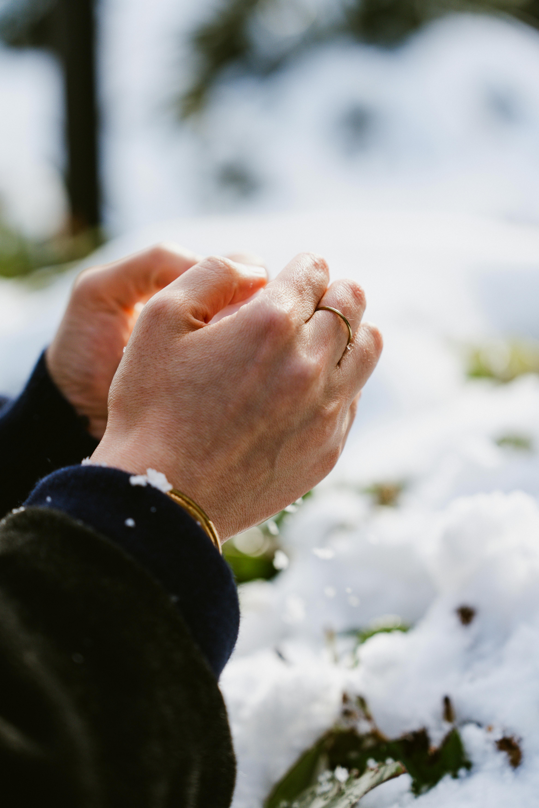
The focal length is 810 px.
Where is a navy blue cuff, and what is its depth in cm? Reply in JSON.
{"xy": [155, 548], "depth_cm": 31.6}
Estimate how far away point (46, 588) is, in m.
0.30
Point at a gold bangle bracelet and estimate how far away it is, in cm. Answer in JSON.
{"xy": [196, 515], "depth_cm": 33.9}
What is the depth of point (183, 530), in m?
0.32
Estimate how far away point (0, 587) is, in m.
0.30
